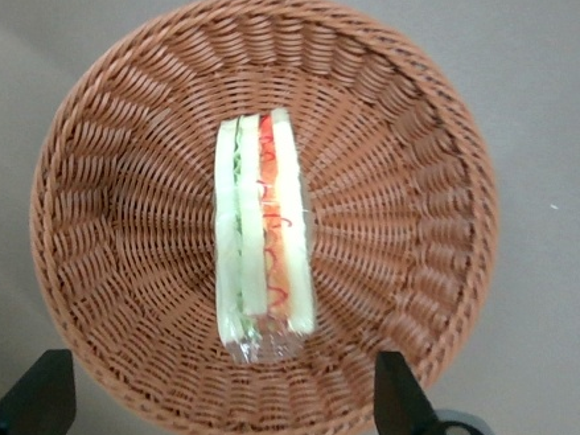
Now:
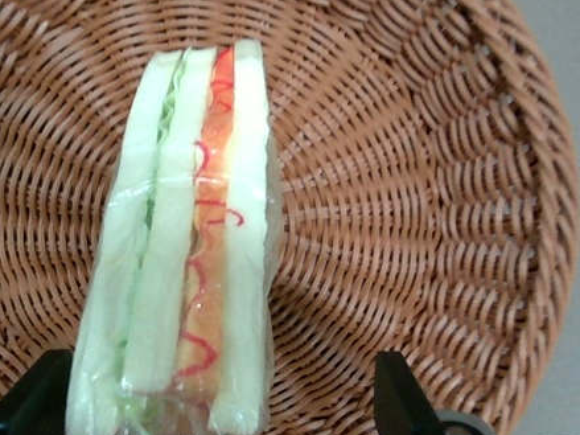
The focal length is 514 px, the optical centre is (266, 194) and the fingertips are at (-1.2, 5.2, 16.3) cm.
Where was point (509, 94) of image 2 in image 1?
[443, 126]
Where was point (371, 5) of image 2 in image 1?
[354, 74]
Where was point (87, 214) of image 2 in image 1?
[188, 227]
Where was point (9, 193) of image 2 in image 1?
[137, 219]
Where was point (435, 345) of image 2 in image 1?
[421, 285]
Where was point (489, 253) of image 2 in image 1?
[447, 222]
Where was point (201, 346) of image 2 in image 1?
[279, 291]
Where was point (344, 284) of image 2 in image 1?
[357, 253]
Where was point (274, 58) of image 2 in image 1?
[295, 114]
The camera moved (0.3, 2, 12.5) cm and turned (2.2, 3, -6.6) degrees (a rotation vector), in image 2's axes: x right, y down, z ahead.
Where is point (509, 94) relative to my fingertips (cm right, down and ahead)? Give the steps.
Same point in image 1: (443, 126)
Lens distortion: small
Corrected for the turn = (443, 126) rotated by (-2.2, -3, 6.6) degrees = (418, 166)
Parallax in x = 418 - 509 = -91 px
Pixels from centre = 418 - 266 = 152 px
Depth = (focal length · move right - pixels from centre · move ahead) / parallax = (514 · 0.3 - 152 · 12.5) / (-91) = (154.2 - 1900) / (-91) = -1745.8 / (-91) = 19.2 cm
Right of the camera = (x - centre x) · depth / focal length = (509 - 266) · 19.2 / 514 = 9.1 cm
Down from the camera = (y - centre y) · depth / focal length = (94 - 194) · 19.2 / 514 = -3.7 cm
From the fingertips = (right, down, depth) - fingertips = (9.1, -3.7, 19.2) - (-1.2, 5.2, 16.3) = (10.3, -8.9, 2.9) cm
Between the fingers? no
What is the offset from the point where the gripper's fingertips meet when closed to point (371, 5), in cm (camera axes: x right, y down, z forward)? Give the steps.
Same point in image 1: (354, 74)
Lens distortion: small
Corrected for the turn = (354, 74) rotated by (-2.2, -3, 6.6) degrees = (338, 105)
Parallax in y = 105 - 5 = 100 px
Pixels from centre = 105 - 194 = -89 px
Depth = (focal length · move down - pixels from centre · move ahead) / parallax = (514 · 2 - (-89) · 12.5) / 100 = (1028 - (-1112.5)) / 100 = 2140.5 / 100 = 21.4 cm
Right of the camera = (x - centre x) · depth / focal length = (371 - 266) · 21.4 / 514 = 4.4 cm
Down from the camera = (y - centre y) · depth / focal length = (5 - 194) · 21.4 / 514 = -7.9 cm
From the fingertips = (right, down, depth) - fingertips = (4.4, -7.9, 21.4) - (-1.2, 5.2, 16.3) = (5.6, -13.1, 5.1) cm
Between the fingers? no
